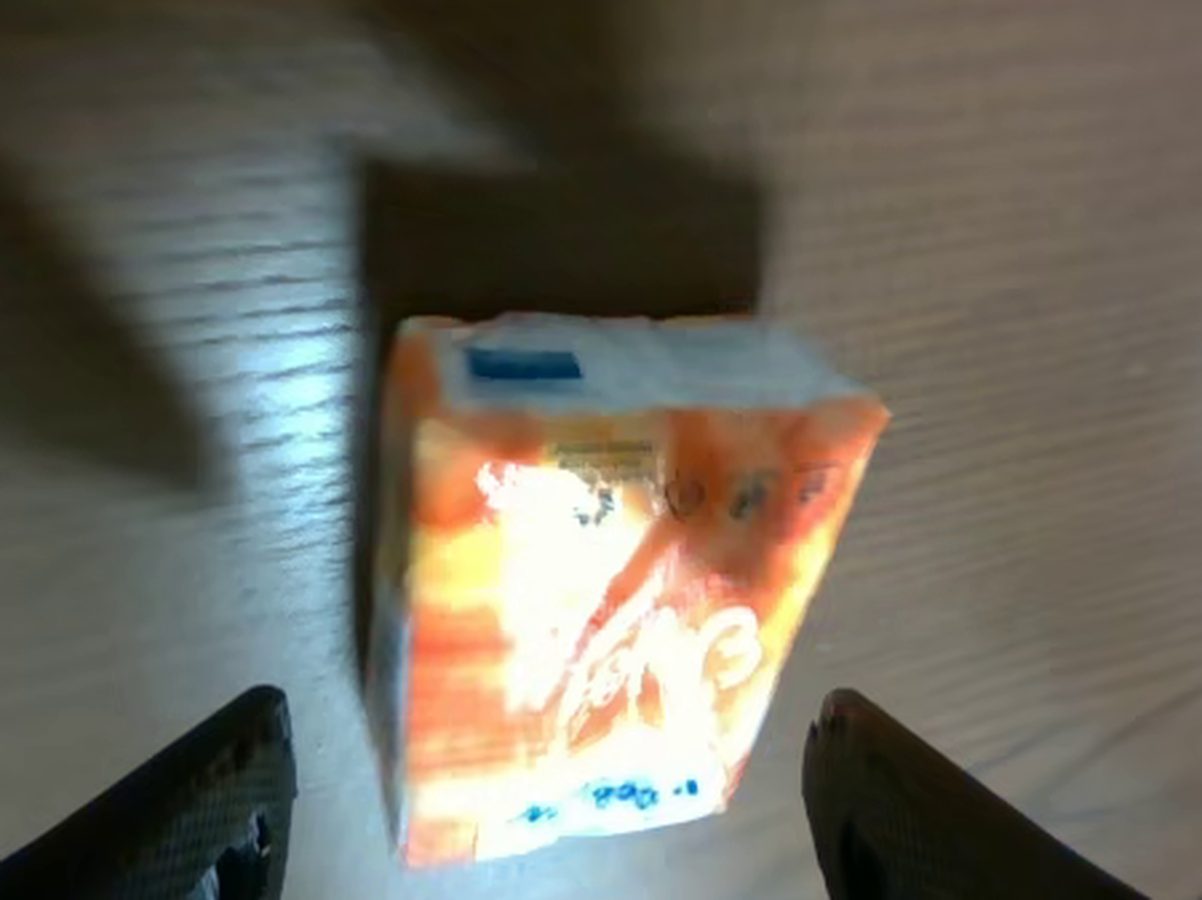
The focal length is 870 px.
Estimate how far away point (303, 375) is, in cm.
10.0
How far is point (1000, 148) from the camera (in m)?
0.11
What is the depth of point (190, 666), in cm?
11.9
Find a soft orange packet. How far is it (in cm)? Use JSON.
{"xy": [629, 455], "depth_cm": 8.3}
